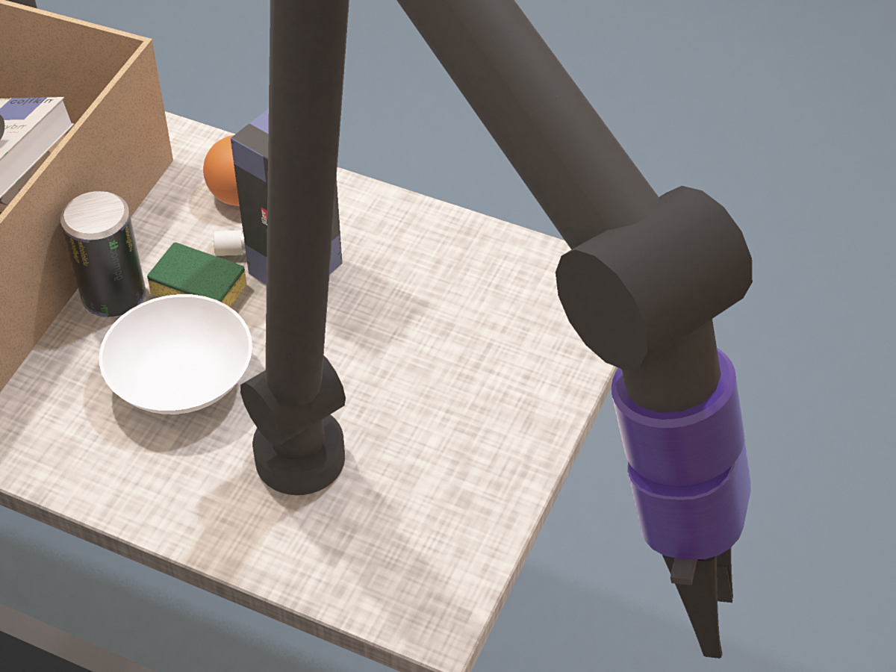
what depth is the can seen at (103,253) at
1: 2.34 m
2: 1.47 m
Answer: 2
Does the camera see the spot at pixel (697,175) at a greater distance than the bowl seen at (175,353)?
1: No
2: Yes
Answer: 2
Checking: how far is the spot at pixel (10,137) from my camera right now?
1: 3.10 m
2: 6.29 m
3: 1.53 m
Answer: 3
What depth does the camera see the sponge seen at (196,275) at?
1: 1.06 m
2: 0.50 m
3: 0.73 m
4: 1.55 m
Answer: 4
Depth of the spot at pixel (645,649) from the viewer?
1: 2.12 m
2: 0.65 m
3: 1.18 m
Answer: 1
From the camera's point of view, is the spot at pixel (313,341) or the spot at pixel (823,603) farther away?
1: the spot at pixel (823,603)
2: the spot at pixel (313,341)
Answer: 1
